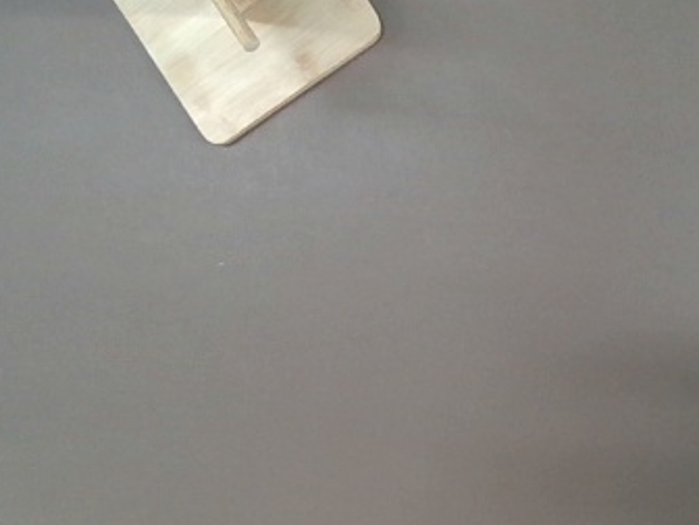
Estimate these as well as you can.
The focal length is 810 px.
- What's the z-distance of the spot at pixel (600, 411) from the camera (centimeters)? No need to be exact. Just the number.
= 62
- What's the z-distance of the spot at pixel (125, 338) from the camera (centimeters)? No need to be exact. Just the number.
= 68
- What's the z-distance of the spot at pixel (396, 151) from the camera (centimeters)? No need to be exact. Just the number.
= 64
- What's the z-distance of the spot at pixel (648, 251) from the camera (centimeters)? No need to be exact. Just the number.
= 61
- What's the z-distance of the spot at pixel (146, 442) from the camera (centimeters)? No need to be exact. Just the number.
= 68
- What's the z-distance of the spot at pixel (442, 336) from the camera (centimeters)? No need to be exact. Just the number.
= 64
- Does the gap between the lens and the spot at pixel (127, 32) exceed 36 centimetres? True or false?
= True.
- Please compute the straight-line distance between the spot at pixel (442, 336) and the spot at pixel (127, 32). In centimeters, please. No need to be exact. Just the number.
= 34
